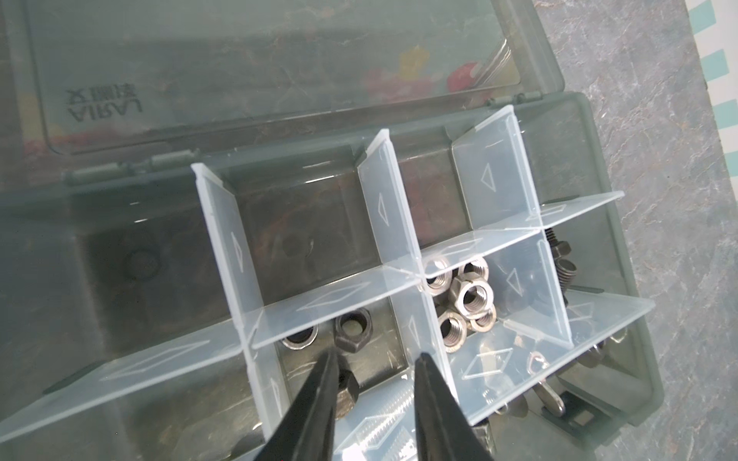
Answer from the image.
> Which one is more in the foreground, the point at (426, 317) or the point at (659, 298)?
point at (426, 317)
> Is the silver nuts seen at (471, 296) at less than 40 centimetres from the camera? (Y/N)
Y
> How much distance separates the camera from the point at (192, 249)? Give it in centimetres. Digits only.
13.5
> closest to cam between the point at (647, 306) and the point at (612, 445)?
point at (647, 306)
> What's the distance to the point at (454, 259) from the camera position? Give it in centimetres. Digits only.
12.5
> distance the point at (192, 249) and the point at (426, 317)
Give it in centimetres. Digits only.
12.3
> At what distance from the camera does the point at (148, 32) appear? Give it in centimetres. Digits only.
13.7
